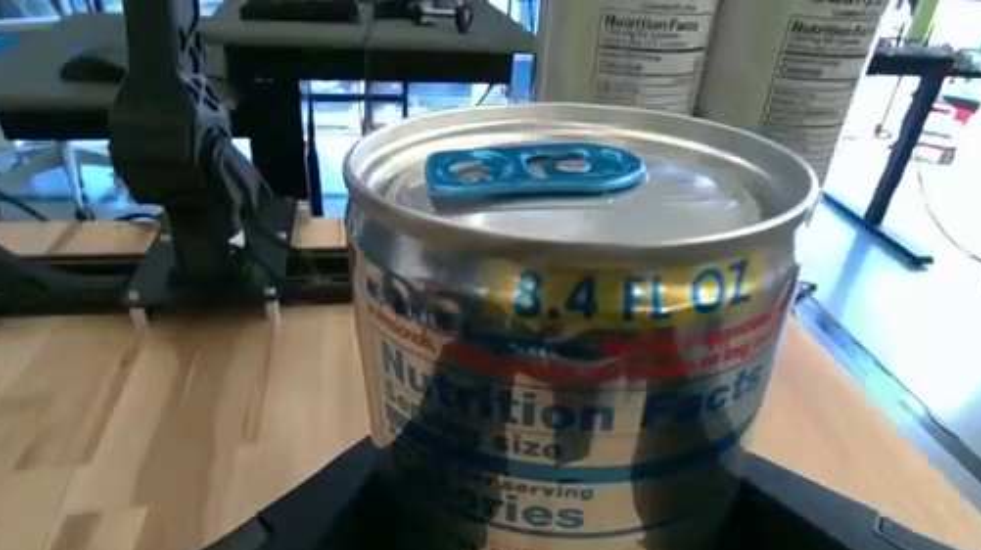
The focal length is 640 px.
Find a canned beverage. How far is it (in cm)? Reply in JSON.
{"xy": [574, 228], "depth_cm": 5.9}
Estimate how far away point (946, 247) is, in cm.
286.1
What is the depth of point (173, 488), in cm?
38.8
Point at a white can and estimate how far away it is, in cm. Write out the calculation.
Pixel: (621, 55)
Edge pixels: (540, 47), (703, 57)
Size in the image = √((703 - 540)² + (57 - 47)²) = 163 px
Real size ≈ 5.1 cm
Depth = focal length × real size / size in the image = 640 × 5.1 / 163 = 20.0 cm
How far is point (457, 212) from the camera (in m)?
0.063
